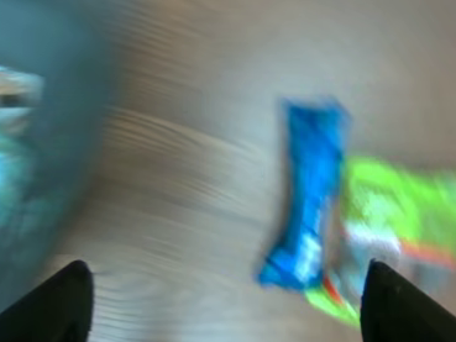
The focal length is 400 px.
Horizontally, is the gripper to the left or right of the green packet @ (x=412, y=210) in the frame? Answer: left
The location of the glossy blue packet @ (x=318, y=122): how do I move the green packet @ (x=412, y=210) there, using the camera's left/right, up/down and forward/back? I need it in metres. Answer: left by 0.092 metres / up by 0.086 metres / forward by 0.000 metres
